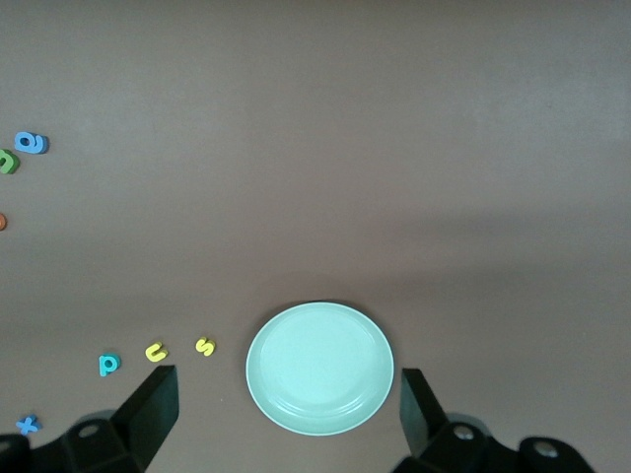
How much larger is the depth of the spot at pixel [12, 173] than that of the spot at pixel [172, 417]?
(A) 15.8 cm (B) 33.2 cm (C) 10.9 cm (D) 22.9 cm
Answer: (B)
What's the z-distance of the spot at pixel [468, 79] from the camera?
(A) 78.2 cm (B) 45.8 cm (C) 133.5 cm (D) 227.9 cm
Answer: (B)
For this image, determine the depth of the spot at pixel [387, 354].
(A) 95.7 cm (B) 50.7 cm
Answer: (B)
